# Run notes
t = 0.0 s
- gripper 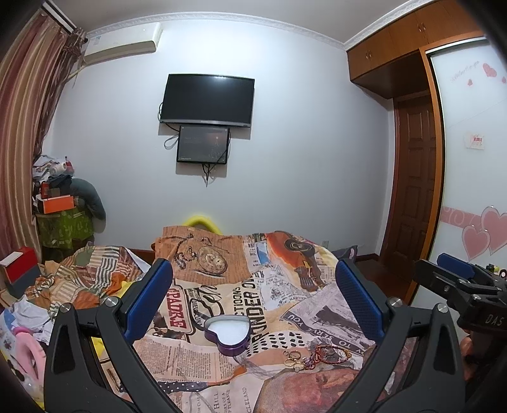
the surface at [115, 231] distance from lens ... 4.7 feet
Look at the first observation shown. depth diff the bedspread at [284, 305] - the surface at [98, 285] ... -0.7 feet
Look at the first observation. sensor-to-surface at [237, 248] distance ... 3.1 feet
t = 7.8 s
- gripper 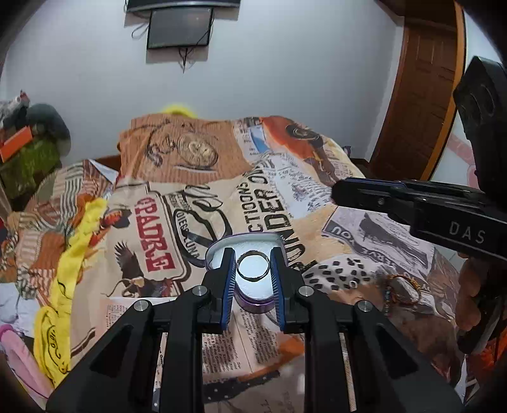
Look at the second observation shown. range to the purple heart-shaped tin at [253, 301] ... 0.6 feet
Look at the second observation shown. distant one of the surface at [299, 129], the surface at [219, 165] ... the surface at [299, 129]
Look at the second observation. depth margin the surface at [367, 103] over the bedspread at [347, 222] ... 4.2 feet
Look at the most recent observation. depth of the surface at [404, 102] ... 4.5 feet
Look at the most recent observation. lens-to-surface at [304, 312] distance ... 0.2 feet
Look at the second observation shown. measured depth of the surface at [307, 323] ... 0.2 feet
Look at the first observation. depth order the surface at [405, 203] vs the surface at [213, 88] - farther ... the surface at [405, 203]
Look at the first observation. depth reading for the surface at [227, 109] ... 4.6 feet
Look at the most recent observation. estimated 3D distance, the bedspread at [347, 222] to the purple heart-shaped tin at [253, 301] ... 0.7 feet
